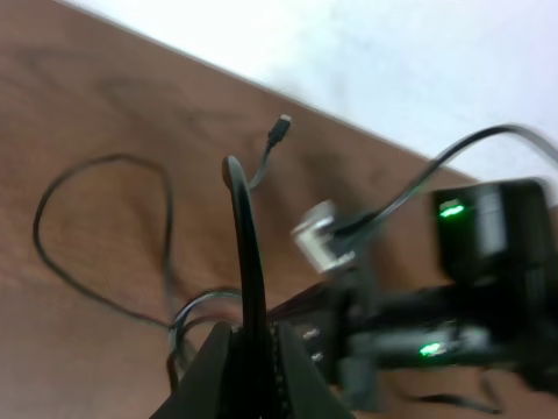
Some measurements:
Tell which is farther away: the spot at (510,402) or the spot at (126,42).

the spot at (510,402)

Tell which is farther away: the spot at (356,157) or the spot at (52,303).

the spot at (356,157)

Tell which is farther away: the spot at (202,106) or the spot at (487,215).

the spot at (202,106)

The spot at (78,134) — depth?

41.8 centimetres

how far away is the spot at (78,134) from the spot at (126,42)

15.4 centimetres

